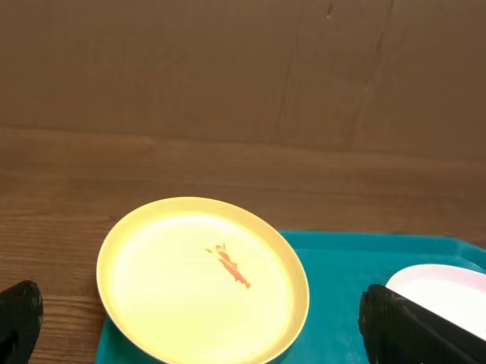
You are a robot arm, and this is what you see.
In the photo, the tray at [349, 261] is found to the right of the gripper.
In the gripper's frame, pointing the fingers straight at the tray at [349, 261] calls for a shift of 0.16 meters to the right and 0.16 meters down.
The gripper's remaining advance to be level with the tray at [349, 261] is 0.21 meters.
